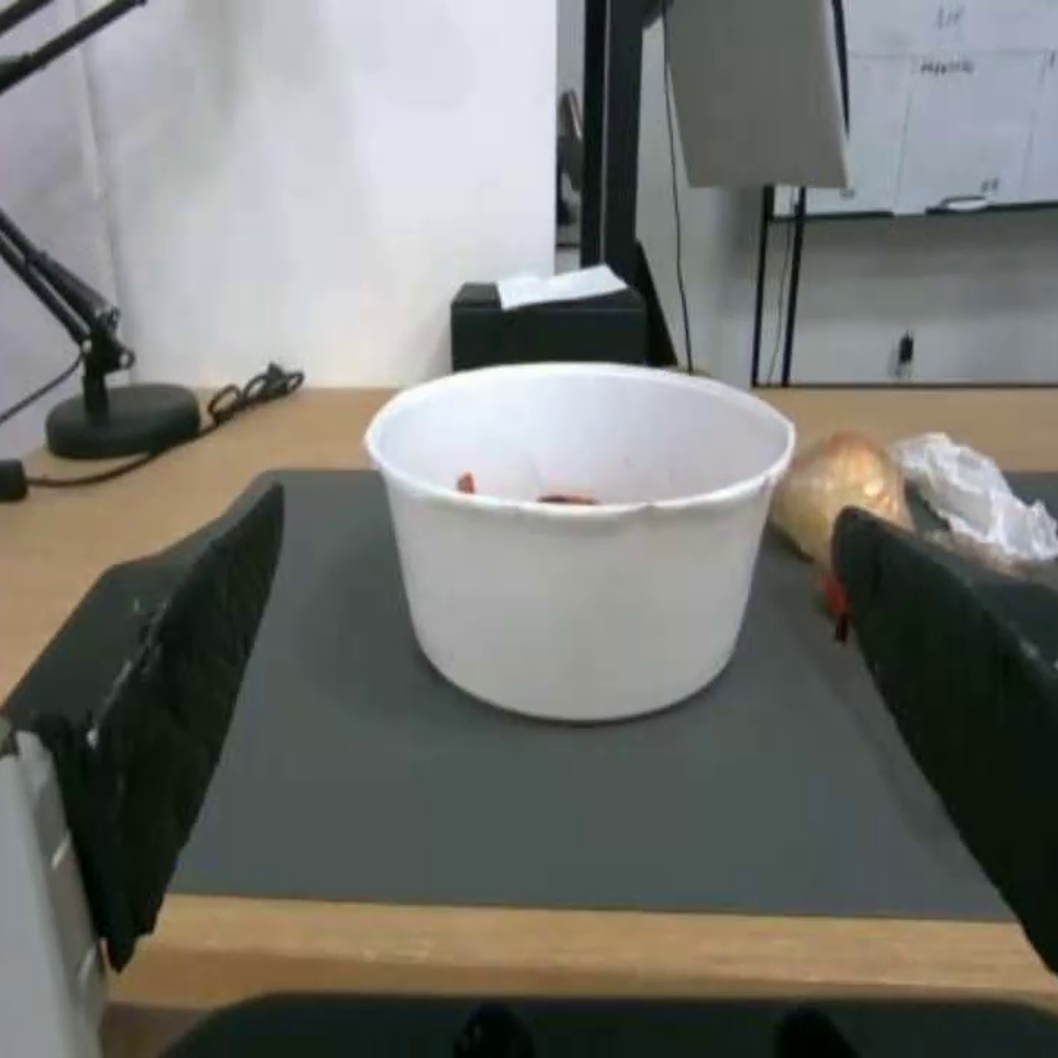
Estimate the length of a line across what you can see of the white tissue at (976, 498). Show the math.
Real size ≈ 13.4 cm
Endpoints: (908, 439), (1046, 560)
Apparent size = sqrt((1046 - 908)^2 + (560 - 439)^2) = 184 px
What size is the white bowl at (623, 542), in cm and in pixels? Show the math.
Real size ≈ 18.1 cm
Endpoints: (397, 542), (758, 542)
Apparent size = 758 - 397 = 361 px
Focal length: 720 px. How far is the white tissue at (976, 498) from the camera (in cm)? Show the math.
Depth = focal length * real size / apparent size = 720 * 13.4 / 184 = 52.4 cm
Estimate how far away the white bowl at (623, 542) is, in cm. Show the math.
Depth = focal length * real size / apparent size = 720 * 18.1 / 361 = 36.1 cm
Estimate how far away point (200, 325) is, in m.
0.907
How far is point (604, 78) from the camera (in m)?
0.939
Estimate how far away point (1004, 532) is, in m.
0.506
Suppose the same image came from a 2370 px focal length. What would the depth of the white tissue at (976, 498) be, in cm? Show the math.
Depth = focal length * real size / apparent size = 2370 * 13.4 / 184 = 172.6 cm
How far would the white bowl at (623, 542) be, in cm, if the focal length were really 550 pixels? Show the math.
Depth = focal length * real size / apparent size = 550 * 18.1 / 361 = 27.6 cm
